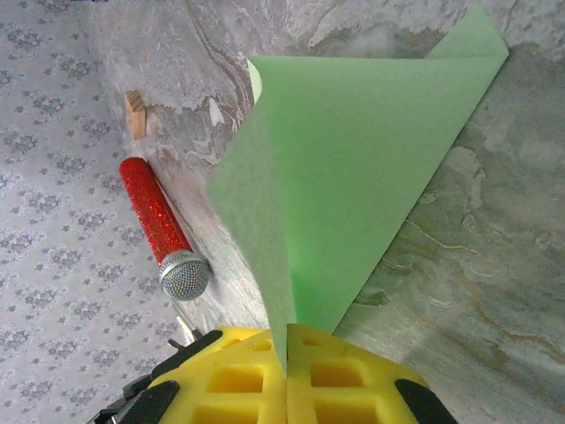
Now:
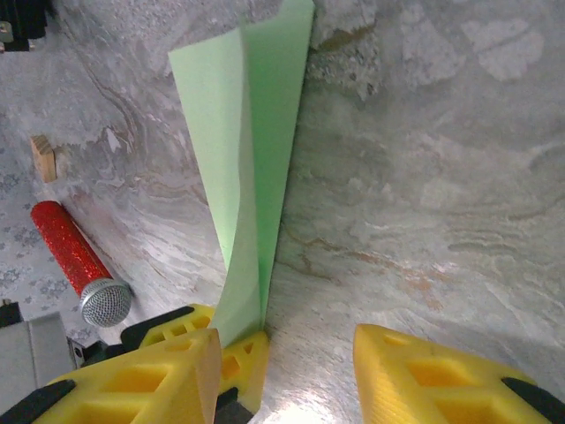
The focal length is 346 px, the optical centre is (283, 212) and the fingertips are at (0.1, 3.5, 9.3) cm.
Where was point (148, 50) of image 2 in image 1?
[290, 6]
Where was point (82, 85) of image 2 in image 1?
[187, 43]
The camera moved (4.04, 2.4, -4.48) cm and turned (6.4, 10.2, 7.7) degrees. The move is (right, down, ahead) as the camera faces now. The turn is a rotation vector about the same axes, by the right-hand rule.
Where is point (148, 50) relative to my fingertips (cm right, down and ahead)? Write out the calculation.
Same point in image 1: (290, 6)
Lens distortion: small
Corrected for the turn = (290, 6) rotated by (-6.4, -10.2, -7.7) degrees = (205, 57)
Parallax in x = 205 - 148 = 57 px
Pixels from centre = 205 - 283 = -78 px
Depth = (focal length · move right - pixels from centre · move ahead) / parallax = (346 · 4.04 - (-78) · (-4.48)) / 57 = (1397.84 - 349.44) / 57 = 1048.4 / 57 = 18.4 cm
Right of the camera = (x - centre x) · depth / focal length = (148 - 283) · 18.4 / 346 = -7.2 cm
Down from the camera = (y - centre y) · depth / focal length = (50 - 212) · 18.4 / 346 = -8.6 cm
Offset = (right, down, depth) - fingertips = (-7.2, -8.6, 18.4) - (0.1, 3.5, 9.3) = (-7.3, -12.1, 9.1) cm
Between the fingers? no
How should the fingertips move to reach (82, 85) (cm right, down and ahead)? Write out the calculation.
Same point in image 1: (187, 43)
Lens distortion: small, but the point shifts too little to triangulate reliably
Estimated depth ≈ 26.3 cm
Right of the camera ≈ -15.5 cm
Down from the camera ≈ -9.8 cm
Offset = (right, down, depth) - fingertips = (-15.5, -9.8, 26.3) - (0.1, 3.5, 9.3) = (-15.6, -13.3, 17.0) cm
Between the fingers? no
